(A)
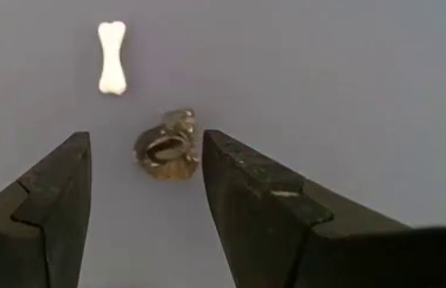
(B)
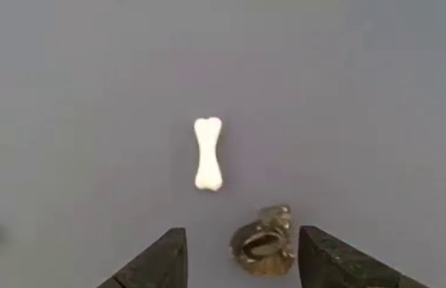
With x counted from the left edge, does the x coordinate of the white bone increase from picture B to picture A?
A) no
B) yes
A
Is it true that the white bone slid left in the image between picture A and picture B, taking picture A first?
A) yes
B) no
B
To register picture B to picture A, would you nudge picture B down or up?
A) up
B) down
A
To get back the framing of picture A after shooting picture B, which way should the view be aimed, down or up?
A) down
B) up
A
